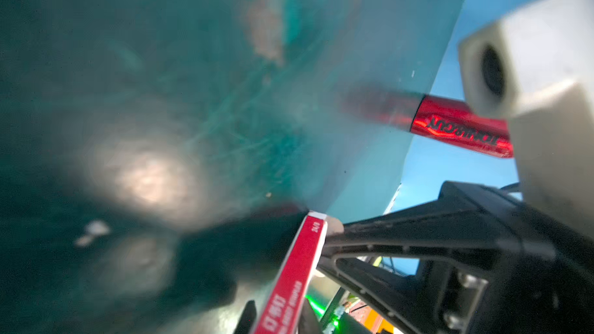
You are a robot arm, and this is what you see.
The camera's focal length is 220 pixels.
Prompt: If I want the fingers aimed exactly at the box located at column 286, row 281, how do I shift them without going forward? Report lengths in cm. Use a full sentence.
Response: Centering the claw on the box located at column 286, row 281 means moving it 0.4 centimeters to the right and 2.3 centimeters up.

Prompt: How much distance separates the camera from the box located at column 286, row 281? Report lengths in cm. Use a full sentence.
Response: The box located at column 286, row 281 appears at a camera distance of 7.8 centimeters.

